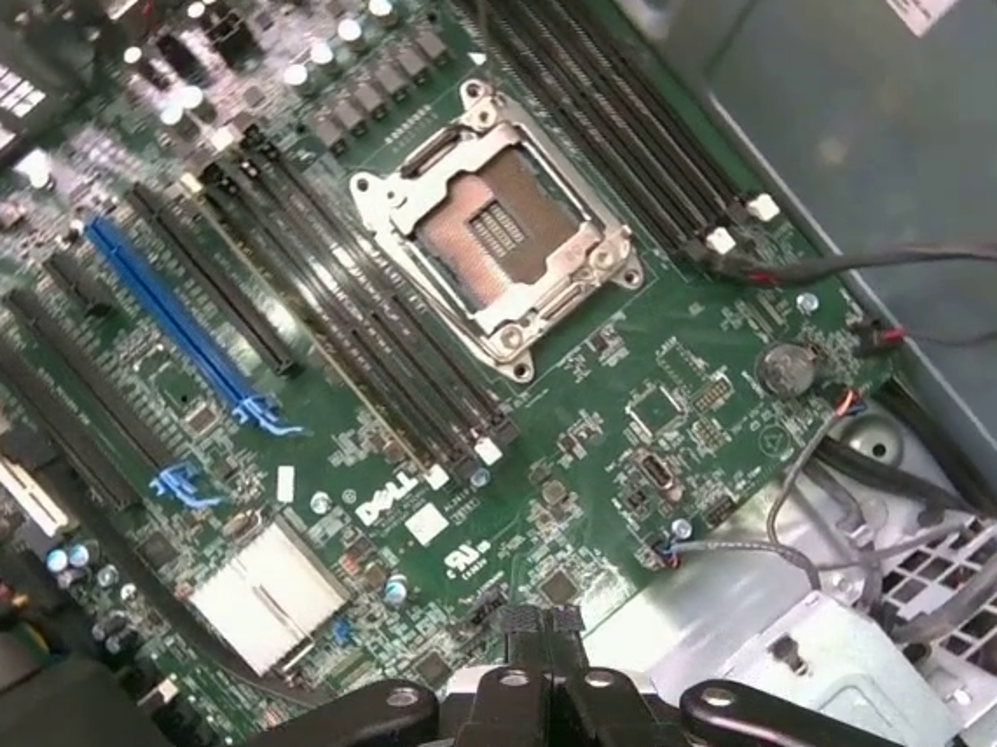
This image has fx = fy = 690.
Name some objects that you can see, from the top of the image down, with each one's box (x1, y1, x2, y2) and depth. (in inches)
1. silver capacitor: [337, 17, 367, 52], 10.1 in
2. black PCIe slot: [244, 127, 517, 443], 10.5 in
3. black PCIe slot: [251, 161, 487, 452], 10.5 in
4. black PCIe slot: [243, 162, 475, 476], 10.3 in
5. black RAM slot: [253, 162, 473, 454], 10.4 in
6. black PCIe slot: [203, 164, 437, 464], 10.4 in
7. black PCIe slot: [124, 183, 297, 375], 10.3 in
8. blue PCIe slot: [86, 216, 302, 436], 10.0 in
9. black RAM slot: [42, 251, 115, 318], 10.1 in
10. black PCIe slot: [7, 290, 176, 476], 10.1 in
11. gray cable: [767, 414, 842, 545], 9.9 in
12. black cable: [815, 438, 978, 513], 11.1 in
13. gray cable: [803, 459, 884, 611], 11.3 in

